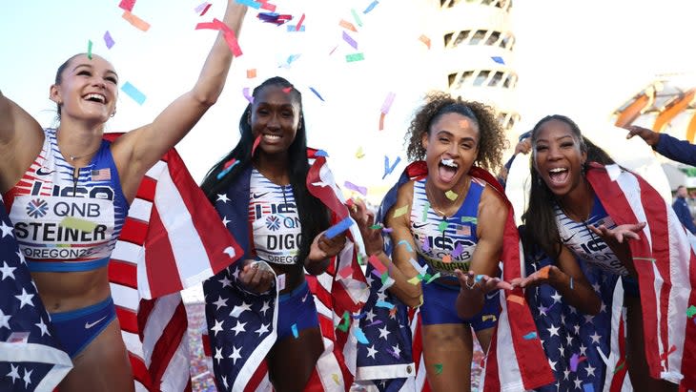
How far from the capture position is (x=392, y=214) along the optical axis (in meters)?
4.38

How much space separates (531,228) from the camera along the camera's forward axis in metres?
4.41

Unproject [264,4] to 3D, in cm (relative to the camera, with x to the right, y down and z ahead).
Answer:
(-39, -89, 333)

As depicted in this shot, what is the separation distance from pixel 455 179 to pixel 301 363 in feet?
4.50

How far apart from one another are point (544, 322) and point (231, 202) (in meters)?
2.14

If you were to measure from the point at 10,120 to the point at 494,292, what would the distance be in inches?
116

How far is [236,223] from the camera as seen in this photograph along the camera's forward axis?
12.2ft

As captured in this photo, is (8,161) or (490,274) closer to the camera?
(8,161)

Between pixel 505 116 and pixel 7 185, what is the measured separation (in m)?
45.6

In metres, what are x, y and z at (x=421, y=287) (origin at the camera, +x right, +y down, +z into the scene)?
(0.46, 0.57, 4.46)

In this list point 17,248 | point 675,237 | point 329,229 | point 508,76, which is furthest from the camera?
point 508,76

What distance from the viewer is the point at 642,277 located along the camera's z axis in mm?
4094

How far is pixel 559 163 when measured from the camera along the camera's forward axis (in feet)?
13.8

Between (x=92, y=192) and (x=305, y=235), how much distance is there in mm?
1161

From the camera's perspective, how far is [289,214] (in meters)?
3.77

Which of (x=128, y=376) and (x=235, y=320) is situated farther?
(x=235, y=320)

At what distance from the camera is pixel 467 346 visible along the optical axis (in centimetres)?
442

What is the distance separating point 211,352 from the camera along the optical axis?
3895 millimetres

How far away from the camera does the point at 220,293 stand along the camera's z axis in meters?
3.80

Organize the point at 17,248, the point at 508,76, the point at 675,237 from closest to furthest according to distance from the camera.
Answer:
the point at 17,248, the point at 675,237, the point at 508,76

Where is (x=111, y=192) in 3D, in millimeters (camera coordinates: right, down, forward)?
(-999, -16, 3035)

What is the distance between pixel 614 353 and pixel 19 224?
3.56 meters
